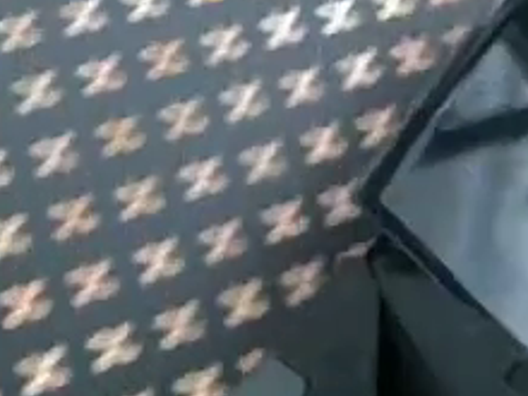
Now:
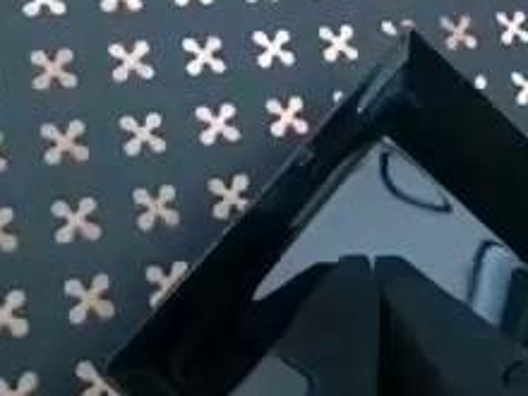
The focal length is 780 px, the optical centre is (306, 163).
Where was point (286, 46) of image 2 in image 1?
out of view
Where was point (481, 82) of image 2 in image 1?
out of view
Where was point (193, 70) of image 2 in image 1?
out of view
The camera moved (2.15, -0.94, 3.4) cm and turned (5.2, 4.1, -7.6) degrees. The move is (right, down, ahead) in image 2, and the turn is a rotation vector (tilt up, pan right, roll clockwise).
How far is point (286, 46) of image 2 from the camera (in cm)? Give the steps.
Match in image 1: out of view, so can't triangulate
Depth by eye ≈ 12.5 cm
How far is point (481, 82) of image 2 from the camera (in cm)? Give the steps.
Match in image 1: out of view, so can't triangulate
Depth by eye ≈ 13.5 cm
